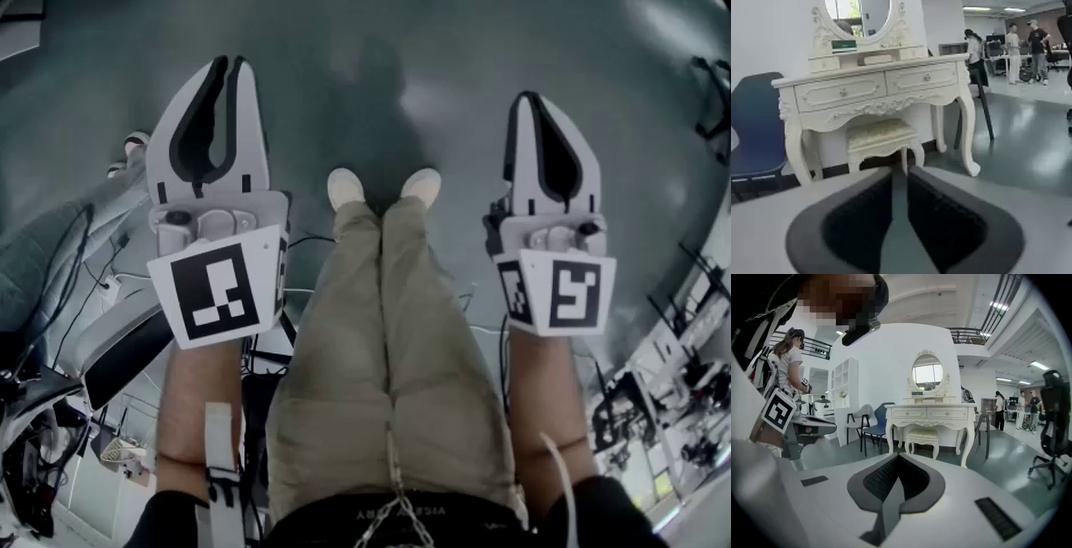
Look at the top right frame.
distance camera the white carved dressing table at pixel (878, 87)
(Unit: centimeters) 74.1 centimeters.
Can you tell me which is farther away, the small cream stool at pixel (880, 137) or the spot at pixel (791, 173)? The spot at pixel (791, 173).
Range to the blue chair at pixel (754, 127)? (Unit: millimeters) 807 millimeters.
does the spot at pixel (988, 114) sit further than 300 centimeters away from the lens No.
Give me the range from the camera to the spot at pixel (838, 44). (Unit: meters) 0.813 meters.
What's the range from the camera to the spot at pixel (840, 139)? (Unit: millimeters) 1116 millimeters.
